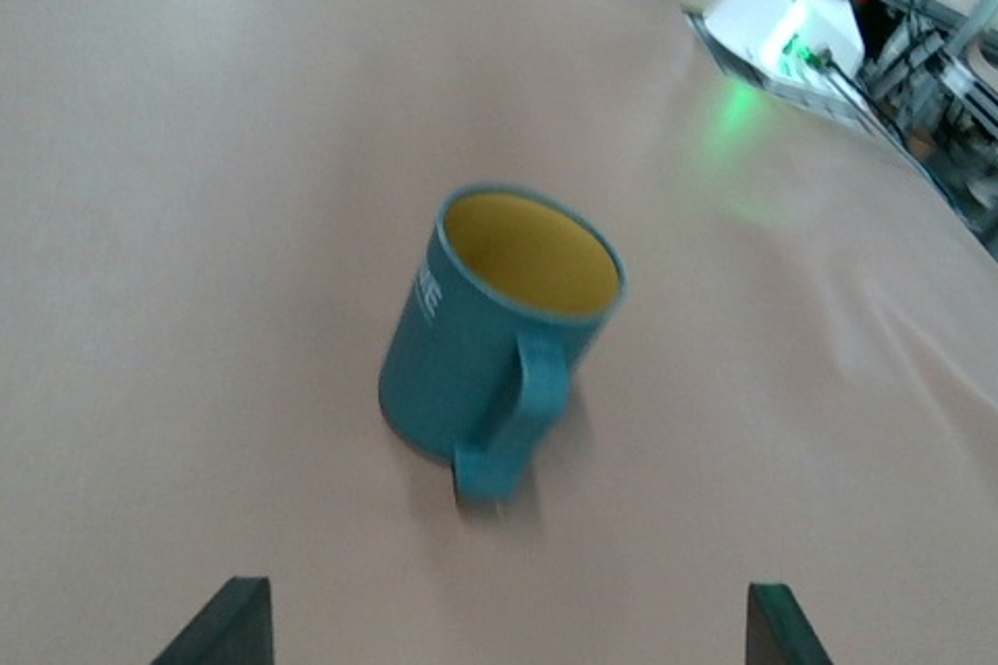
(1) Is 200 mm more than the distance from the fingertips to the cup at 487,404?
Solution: Yes
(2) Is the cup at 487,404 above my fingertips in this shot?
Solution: Yes
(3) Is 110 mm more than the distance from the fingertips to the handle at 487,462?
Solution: No
